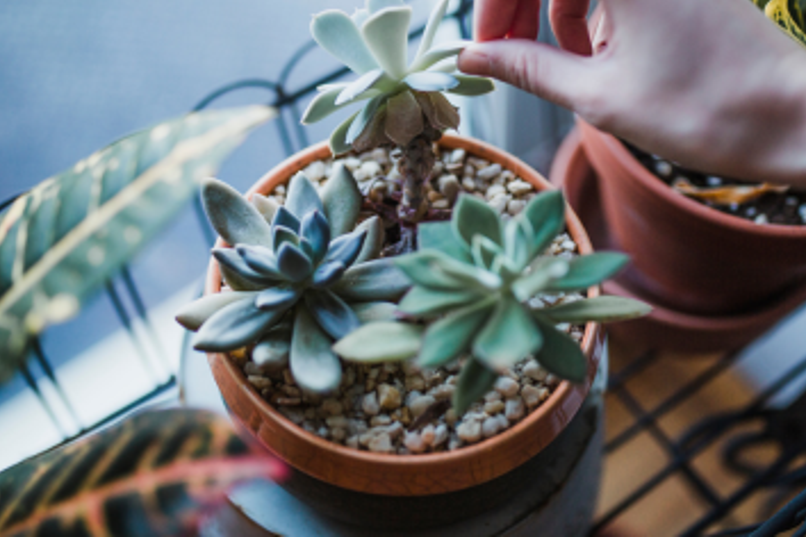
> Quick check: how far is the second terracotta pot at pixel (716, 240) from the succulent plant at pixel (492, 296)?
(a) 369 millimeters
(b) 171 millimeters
(b)
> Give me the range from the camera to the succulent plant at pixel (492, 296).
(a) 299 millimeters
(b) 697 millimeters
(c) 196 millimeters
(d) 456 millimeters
(a)
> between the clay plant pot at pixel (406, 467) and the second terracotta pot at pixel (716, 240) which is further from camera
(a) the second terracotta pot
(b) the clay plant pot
(a)
